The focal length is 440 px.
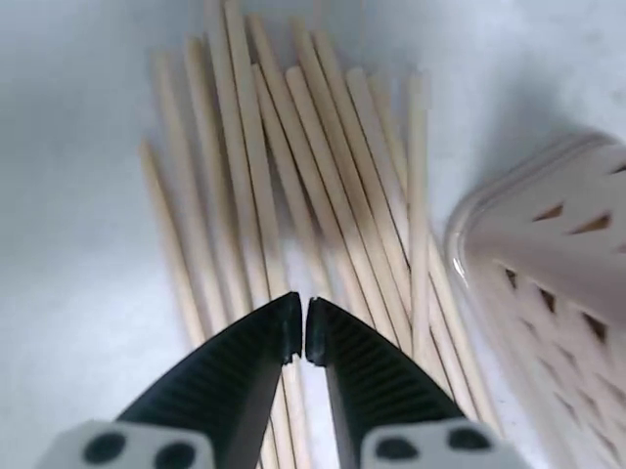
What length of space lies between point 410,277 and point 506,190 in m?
0.04

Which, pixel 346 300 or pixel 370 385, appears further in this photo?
pixel 346 300

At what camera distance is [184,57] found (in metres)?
0.13

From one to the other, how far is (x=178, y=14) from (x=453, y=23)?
0.08 m

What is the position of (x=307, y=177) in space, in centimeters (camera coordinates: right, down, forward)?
(-0.5, -1.8, 14.1)

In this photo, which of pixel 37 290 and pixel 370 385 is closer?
pixel 370 385

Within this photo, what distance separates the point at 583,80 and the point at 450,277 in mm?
80

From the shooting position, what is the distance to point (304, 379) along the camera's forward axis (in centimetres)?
15.7

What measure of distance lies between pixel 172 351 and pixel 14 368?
49 mm

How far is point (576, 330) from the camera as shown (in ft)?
0.33

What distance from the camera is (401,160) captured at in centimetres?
14.4

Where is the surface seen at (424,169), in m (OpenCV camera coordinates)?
(0.034, -0.022, 0.146)

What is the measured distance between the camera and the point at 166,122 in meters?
0.13

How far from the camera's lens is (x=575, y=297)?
94 millimetres

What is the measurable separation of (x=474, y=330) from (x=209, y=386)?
10.6 cm

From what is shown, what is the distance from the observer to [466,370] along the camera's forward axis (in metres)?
0.16

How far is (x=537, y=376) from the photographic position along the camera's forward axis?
0.484 ft

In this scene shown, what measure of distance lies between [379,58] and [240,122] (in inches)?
1.86

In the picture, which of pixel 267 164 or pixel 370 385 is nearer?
pixel 370 385

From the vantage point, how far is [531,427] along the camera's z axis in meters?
0.17

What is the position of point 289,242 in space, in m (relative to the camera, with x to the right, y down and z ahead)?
(-0.011, 0.003, 0.145)
